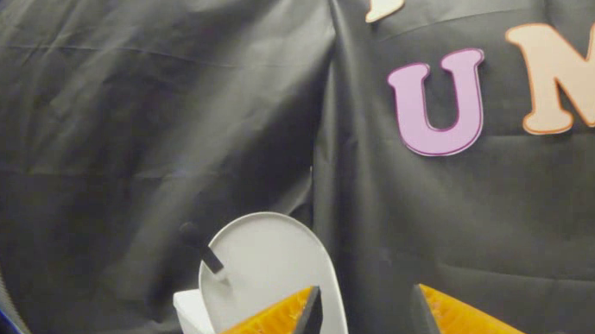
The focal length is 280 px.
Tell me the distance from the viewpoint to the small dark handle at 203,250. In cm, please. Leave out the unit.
48.4

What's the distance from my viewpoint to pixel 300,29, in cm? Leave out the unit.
100.3

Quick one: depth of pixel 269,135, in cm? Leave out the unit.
87.8

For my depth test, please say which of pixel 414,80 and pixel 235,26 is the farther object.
pixel 235,26

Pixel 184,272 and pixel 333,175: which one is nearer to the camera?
pixel 184,272

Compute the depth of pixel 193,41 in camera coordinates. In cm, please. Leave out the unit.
79.7

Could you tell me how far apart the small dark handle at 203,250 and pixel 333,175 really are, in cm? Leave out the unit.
52.3

